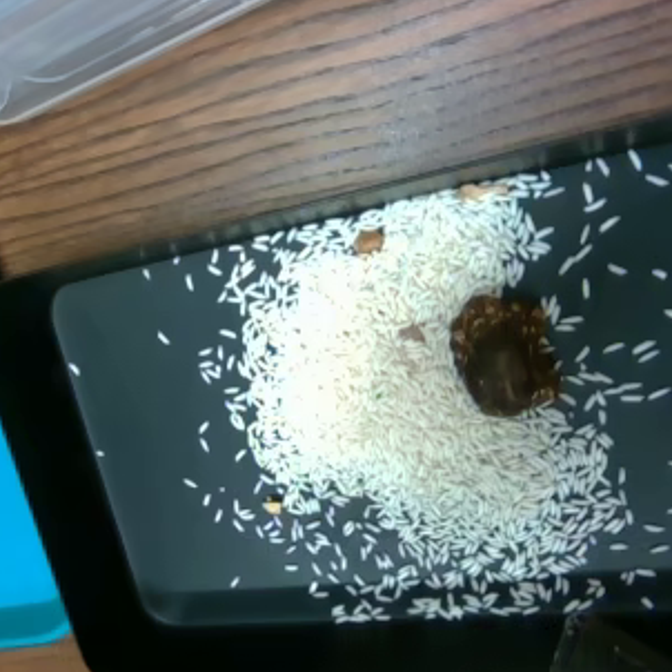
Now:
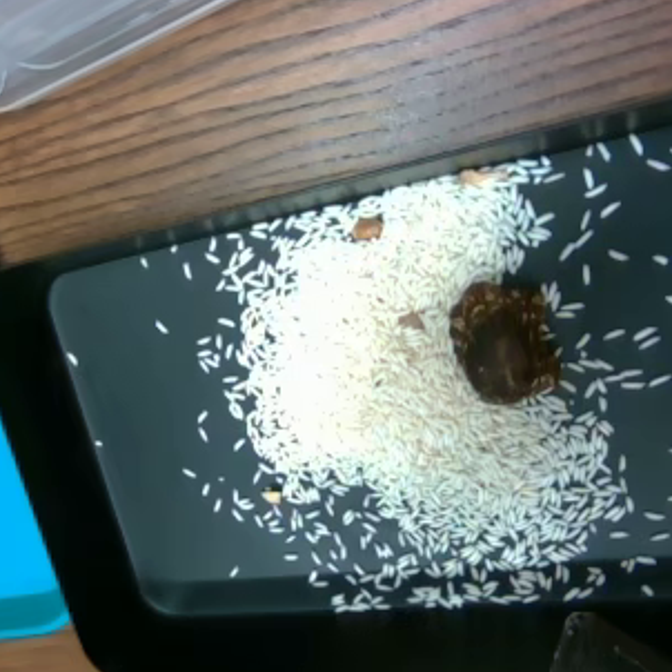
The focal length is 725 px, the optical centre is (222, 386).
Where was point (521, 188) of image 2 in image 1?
[521, 202]
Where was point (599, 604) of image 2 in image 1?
[599, 614]
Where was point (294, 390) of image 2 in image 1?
[295, 401]
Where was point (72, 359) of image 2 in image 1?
[74, 369]
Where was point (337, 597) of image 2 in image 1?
[337, 608]
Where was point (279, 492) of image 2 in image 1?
[280, 503]
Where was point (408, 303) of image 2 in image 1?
[409, 316]
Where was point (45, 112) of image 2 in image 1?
[49, 125]
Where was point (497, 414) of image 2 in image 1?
[497, 427]
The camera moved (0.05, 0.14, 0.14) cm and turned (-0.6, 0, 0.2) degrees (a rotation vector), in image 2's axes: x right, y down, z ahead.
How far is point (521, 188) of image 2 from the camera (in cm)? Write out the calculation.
Match in image 1: (521, 202)
Lens distortion: small
With the camera's turn undone = (521, 202) rotated by (0.6, 0, -0.2) degrees = (521, 193)
Disparity in y = 193 - 188 = 5 px, too small to triangulate
Estimated depth ≈ 23.5 cm
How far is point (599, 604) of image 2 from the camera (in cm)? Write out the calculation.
Match in image 1: (599, 614)
Lens distortion: small
With the camera's turn undone = (599, 614) rotated by (0.6, 0, -0.2) degrees = (599, 604)
Disparity in x = 599 - 599 = 0 px, too small to triangulate
Estimated depth ≈ 27.2 cm
